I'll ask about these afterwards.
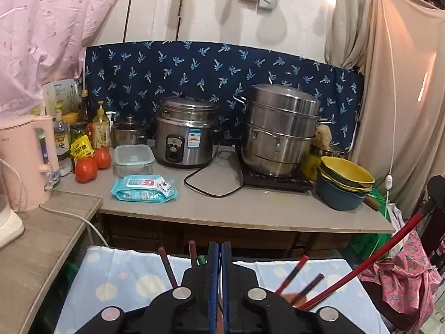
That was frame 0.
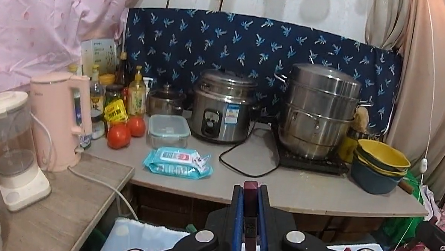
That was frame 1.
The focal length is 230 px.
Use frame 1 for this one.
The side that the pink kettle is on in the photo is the left.
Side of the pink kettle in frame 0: left.
